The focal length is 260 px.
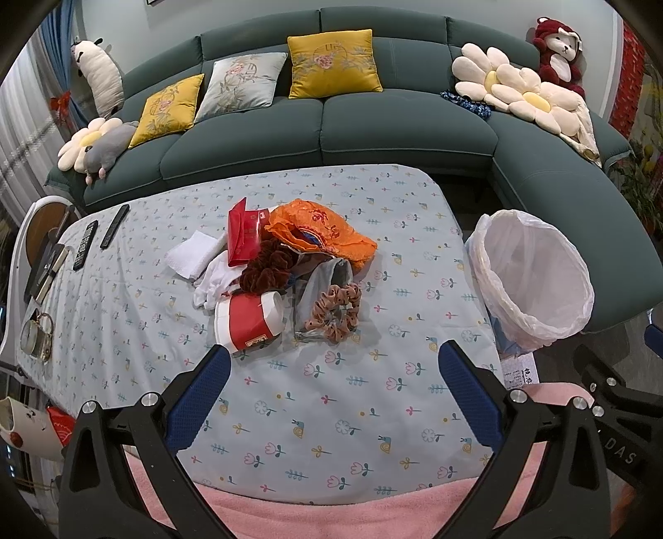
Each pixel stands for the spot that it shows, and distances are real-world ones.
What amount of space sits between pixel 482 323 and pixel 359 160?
731mm

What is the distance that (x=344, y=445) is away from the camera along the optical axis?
227mm

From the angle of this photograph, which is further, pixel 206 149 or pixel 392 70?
pixel 392 70

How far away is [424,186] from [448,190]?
78.8cm

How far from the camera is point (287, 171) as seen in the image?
1.732ft

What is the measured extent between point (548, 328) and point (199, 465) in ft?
1.564

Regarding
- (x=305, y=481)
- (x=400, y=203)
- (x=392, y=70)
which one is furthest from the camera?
(x=392, y=70)

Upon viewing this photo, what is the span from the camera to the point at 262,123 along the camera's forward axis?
844mm

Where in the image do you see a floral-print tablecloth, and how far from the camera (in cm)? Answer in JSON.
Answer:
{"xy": [332, 394], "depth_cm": 26.4}

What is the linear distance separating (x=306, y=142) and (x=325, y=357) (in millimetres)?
766

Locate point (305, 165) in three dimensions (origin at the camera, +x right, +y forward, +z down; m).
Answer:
(-0.099, 0.879, -0.380)

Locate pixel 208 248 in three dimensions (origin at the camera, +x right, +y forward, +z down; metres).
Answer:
(-0.213, 0.403, -0.035)

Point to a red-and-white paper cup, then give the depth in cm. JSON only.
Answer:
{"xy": [249, 317], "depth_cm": 28.8}

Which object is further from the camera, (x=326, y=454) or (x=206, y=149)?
(x=206, y=149)

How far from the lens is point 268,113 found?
879 mm

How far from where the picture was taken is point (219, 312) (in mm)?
301

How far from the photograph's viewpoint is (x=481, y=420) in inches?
2.67

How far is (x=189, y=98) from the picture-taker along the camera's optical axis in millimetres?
957

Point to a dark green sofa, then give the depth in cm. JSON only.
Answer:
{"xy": [373, 129], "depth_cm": 78.5}

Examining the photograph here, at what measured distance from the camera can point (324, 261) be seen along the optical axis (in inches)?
13.27
